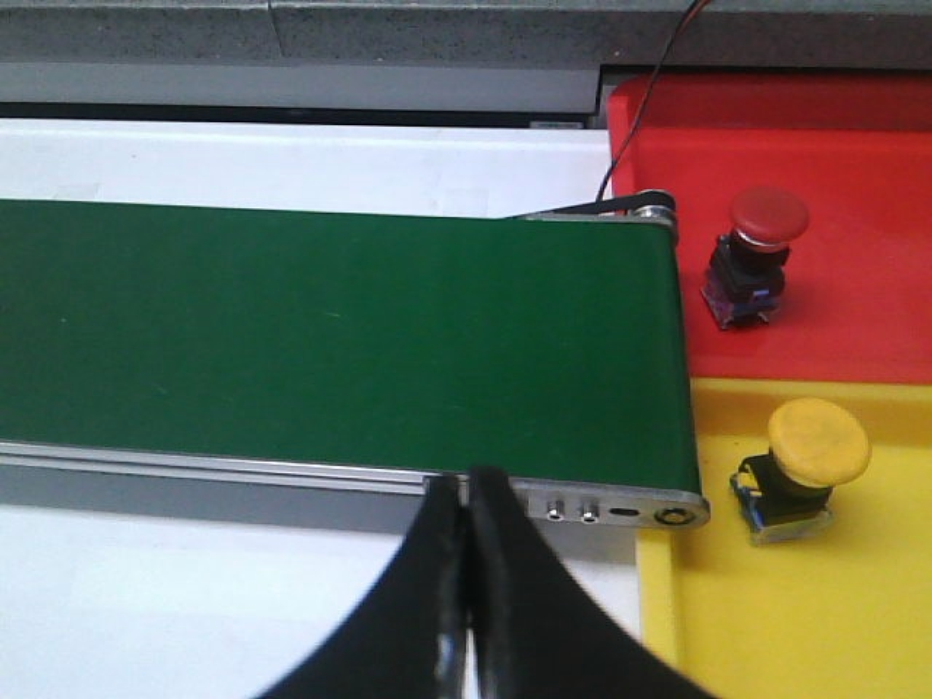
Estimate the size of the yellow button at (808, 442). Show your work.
Physical size ≈ 3.6 cm
Endpoints: (771, 442), (868, 442)
Size in pixels = 868 - 771 = 97 px
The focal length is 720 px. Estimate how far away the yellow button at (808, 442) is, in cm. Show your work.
Depth = focal length × physical size / size in pixels = 720 × 3.6 / 97 = 26.7 cm
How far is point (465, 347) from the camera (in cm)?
33.0
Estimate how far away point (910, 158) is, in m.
0.488
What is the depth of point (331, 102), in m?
0.544
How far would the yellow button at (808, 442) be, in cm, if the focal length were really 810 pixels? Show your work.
Depth = focal length × physical size / size in pixels = 810 × 3.6 / 97 = 30.1 cm
